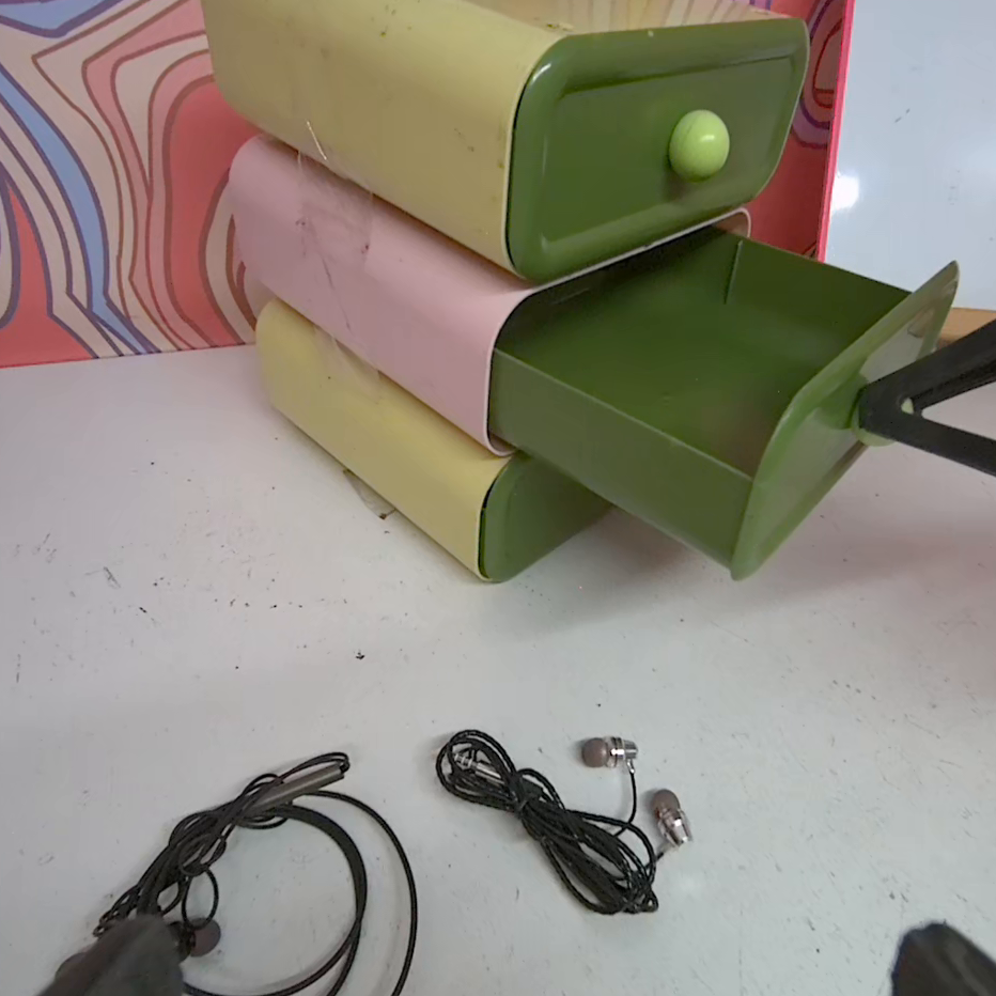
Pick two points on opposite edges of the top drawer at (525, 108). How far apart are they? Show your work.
Real span ≈ 26.1 cm
Opposite edges: (205, 14), (767, 180)
Apparent span = √((767 - 205)² + (180 - 14)²) = 586 px
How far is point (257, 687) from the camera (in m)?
0.317
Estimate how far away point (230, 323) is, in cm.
53.8
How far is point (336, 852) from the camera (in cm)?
27.0
